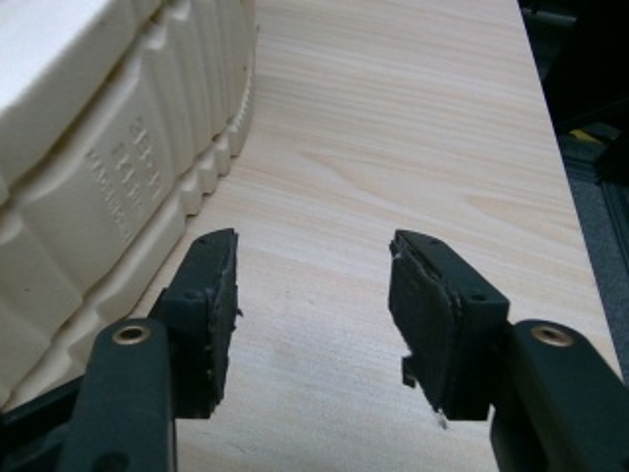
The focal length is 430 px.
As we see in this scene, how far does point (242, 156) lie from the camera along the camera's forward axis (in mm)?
219

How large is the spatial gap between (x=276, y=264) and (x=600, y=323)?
0.137 meters

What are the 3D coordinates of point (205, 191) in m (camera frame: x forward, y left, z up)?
(0.194, 0.051, 0.021)

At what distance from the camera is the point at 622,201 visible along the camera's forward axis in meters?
1.177

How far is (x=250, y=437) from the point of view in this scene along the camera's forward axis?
137 millimetres

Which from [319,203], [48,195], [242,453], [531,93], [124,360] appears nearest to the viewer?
[124,360]

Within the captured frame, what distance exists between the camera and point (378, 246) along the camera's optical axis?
195mm

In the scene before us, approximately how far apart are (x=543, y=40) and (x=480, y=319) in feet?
6.438

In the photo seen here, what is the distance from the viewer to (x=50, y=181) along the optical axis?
0.331 feet

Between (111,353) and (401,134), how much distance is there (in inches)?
8.57

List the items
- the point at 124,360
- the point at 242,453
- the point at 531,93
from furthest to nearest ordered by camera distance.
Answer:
1. the point at 531,93
2. the point at 242,453
3. the point at 124,360

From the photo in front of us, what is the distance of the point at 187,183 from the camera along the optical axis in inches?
6.89

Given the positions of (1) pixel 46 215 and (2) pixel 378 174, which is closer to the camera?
(1) pixel 46 215

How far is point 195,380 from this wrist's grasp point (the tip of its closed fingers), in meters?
0.047

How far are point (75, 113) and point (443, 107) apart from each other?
0.743ft

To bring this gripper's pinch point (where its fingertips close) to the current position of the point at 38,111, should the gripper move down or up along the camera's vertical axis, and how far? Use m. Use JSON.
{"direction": "up", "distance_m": 0.036}

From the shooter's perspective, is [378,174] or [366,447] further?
[378,174]

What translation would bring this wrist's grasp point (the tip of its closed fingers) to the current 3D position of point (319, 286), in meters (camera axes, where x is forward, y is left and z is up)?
(0.065, -0.003, -0.012)

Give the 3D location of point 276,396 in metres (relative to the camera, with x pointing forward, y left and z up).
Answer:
(0.147, 0.014, -0.056)

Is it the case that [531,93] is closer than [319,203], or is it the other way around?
[319,203]

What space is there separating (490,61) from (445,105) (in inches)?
2.94

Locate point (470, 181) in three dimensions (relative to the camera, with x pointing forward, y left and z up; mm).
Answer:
(231, -81, 28)

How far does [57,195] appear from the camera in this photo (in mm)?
103

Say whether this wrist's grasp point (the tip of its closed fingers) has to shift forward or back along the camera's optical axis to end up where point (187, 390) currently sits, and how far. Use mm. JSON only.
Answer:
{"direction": "back", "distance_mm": 38}

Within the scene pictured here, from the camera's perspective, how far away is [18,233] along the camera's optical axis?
0.096m

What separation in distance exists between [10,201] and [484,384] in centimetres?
10.7

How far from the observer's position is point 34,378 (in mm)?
114
